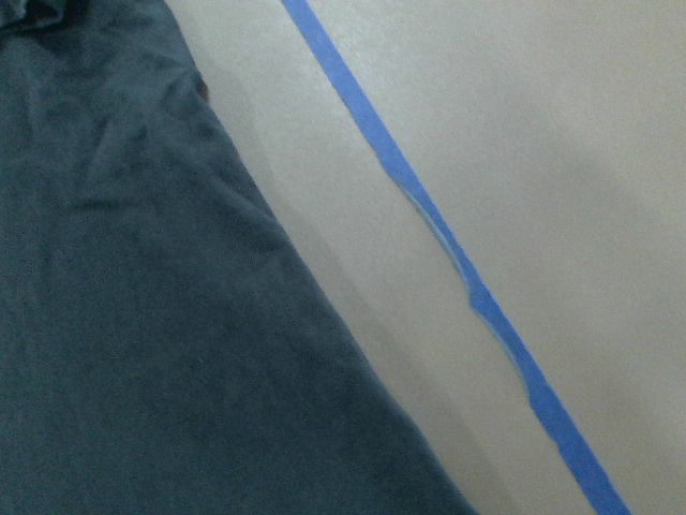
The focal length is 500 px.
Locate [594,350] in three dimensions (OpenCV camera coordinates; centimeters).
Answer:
(8.7, 3.3, 17.3)

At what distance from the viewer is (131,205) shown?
0.216m

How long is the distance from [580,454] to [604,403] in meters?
0.019

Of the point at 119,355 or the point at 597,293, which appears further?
the point at 119,355

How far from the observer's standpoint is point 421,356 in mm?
183

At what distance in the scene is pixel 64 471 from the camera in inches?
7.86

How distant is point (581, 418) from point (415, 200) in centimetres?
9.8

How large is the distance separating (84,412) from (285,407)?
86 millimetres

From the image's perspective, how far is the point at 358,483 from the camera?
0.175 metres

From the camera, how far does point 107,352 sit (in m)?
0.205

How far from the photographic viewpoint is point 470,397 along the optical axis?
0.177 m

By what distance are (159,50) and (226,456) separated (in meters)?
0.180

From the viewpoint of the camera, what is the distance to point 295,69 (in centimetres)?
21.8

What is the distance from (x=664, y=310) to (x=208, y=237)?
0.567ft

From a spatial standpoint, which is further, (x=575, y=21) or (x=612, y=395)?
(x=575, y=21)

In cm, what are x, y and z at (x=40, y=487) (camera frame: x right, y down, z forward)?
(-12.4, 9.4, 20.0)

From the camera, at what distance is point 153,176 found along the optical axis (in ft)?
0.708

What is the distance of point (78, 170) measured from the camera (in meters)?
0.224

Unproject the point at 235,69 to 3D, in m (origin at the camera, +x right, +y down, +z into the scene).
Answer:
(-0.049, -0.084, 0.224)

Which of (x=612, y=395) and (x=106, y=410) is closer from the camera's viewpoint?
(x=612, y=395)

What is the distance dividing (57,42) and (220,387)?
0.612 feet
